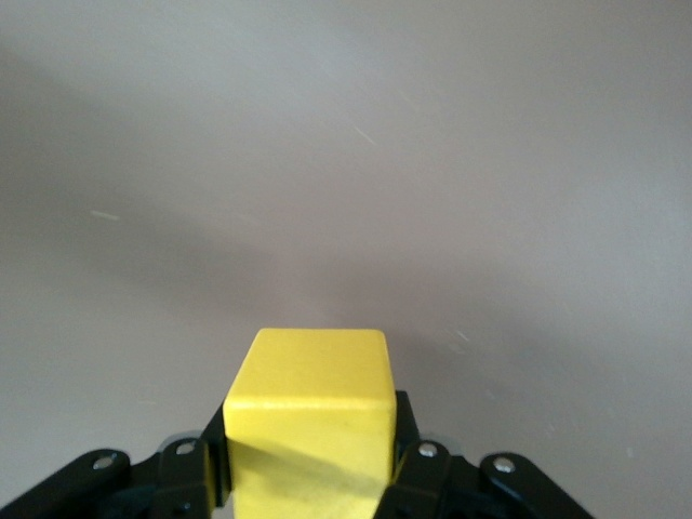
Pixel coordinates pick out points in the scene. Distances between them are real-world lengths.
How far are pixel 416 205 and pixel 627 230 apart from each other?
0.443 feet

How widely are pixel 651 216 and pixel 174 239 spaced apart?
0.31 m

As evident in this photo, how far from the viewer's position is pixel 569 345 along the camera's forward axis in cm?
28.4

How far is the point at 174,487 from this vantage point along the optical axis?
0.317ft

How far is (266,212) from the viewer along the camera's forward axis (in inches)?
11.08

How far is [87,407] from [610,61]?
43.8 centimetres

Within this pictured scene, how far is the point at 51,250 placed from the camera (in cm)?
30.0

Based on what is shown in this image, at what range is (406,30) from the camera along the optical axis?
0.25m

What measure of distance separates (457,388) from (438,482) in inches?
8.16

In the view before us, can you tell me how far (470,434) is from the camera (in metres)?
0.30

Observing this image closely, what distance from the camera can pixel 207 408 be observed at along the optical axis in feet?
1.04

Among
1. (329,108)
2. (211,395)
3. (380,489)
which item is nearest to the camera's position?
(380,489)

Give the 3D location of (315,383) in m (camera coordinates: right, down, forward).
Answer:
(-0.011, 0.039, 0.133)

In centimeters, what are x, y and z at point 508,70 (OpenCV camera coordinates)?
(9.6, -11.5, 25.0)

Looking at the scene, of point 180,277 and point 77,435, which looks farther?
point 77,435

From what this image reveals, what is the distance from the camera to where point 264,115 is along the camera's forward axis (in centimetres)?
26.8

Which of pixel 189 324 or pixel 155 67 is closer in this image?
pixel 155 67

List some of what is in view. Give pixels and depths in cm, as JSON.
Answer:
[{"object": "block", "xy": [310, 417], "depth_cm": 12.4}]
